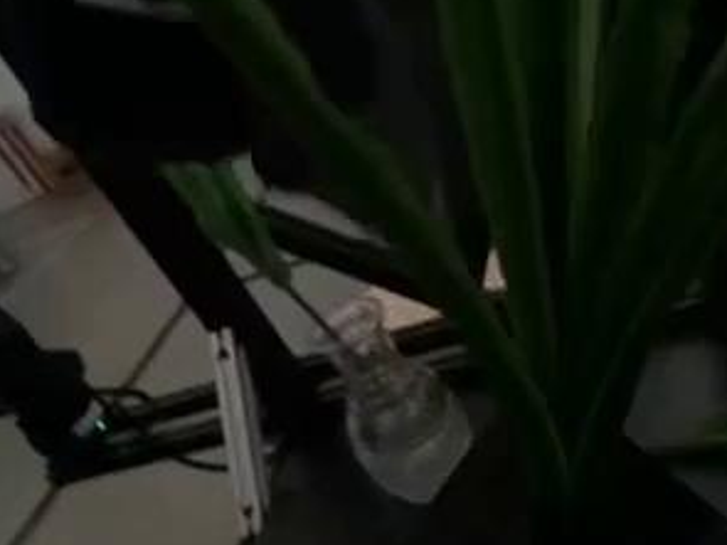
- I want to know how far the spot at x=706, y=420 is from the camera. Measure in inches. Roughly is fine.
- Approximately 17 in
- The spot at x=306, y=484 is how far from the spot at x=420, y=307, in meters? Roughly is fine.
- Approximately 0.18 m
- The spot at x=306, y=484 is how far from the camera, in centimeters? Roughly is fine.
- Approximately 59 cm
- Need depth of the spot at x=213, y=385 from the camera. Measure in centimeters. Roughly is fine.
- Approximately 74 cm
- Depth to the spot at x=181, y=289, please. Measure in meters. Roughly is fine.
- Approximately 0.60 m
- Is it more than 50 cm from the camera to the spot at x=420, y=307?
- Yes
